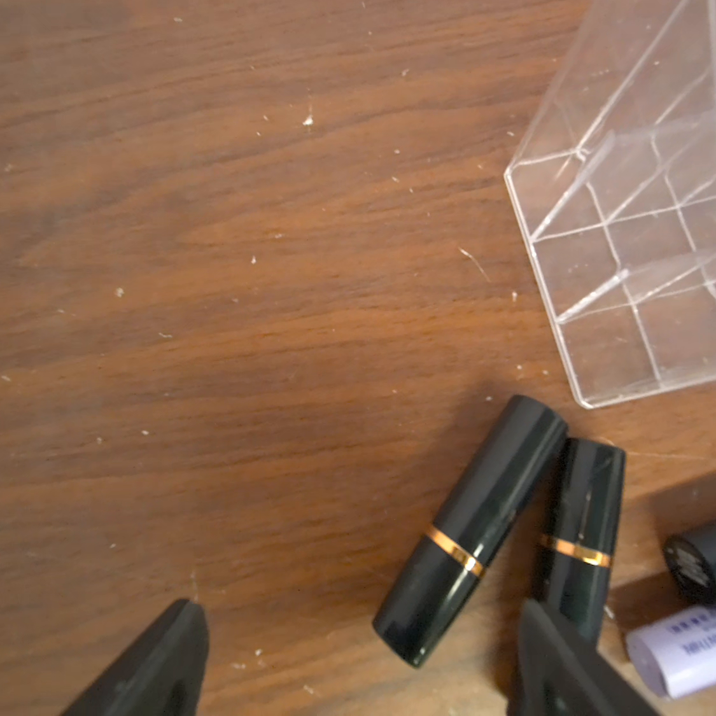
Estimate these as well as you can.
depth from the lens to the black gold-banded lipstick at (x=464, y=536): 13 cm
